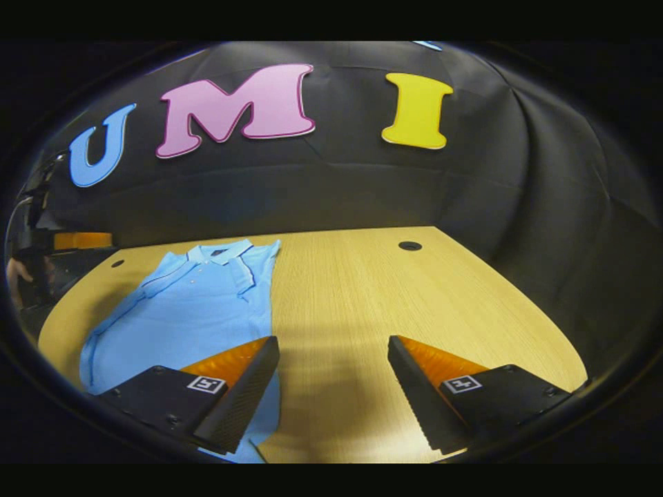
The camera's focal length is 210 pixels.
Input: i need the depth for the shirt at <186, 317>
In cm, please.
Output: 26.0 centimeters, roughly.
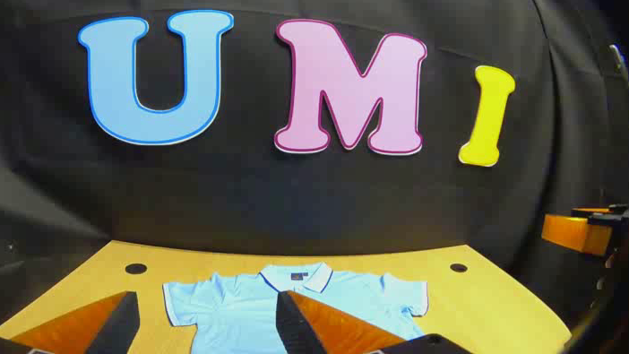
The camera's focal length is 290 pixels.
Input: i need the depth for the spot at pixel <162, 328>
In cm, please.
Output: 37.4 centimeters, roughly.
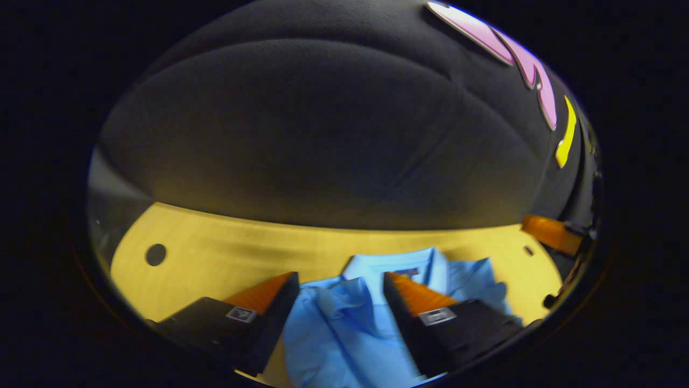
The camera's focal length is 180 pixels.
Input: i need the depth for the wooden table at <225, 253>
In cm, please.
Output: 17.0 centimeters, roughly.
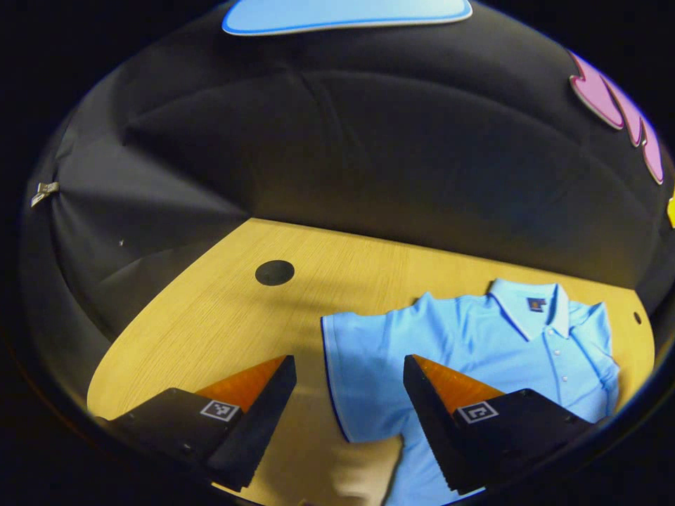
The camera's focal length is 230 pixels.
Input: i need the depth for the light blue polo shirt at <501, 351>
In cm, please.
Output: 18.3 centimeters, roughly.
